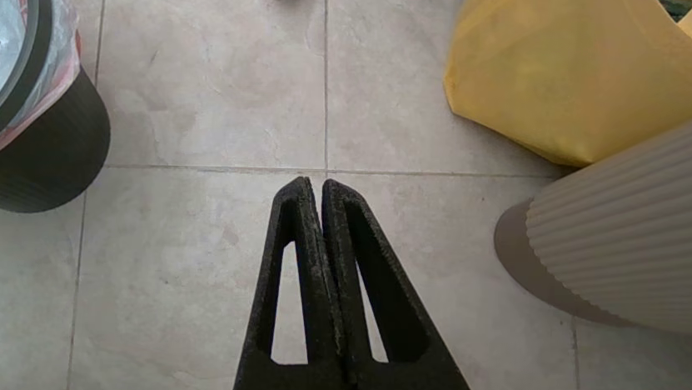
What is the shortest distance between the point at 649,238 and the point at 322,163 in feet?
1.194

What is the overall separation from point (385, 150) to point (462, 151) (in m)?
0.099

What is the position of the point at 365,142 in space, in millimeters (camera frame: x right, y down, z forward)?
(22, -65, 695)

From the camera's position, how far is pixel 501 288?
2.218 feet

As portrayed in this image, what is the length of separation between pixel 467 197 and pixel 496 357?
19.7cm

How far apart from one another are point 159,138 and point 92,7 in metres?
0.198

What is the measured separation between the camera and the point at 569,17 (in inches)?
21.23

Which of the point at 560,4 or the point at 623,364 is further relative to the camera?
the point at 623,364

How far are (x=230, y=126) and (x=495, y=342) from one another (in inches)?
16.42

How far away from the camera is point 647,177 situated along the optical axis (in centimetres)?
43.7

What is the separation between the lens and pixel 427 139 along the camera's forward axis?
706 mm

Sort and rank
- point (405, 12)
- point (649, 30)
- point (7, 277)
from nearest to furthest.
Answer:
point (649, 30)
point (7, 277)
point (405, 12)

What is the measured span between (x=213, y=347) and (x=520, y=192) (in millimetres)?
426

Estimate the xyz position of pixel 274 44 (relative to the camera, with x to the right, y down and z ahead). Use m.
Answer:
(-0.094, -0.194, 0.697)

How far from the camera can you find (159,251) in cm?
62.9

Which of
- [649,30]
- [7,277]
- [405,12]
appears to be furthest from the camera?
[405,12]

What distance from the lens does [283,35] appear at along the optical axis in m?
0.701

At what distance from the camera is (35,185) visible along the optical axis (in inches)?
20.51

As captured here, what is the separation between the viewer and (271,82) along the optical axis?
2.262ft

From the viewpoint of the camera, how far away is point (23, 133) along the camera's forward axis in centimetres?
42.0

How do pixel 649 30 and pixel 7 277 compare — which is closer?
pixel 649 30

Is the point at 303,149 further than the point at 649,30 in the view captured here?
Yes

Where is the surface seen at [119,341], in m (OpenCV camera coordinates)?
(-0.267, 0.173, 0.599)
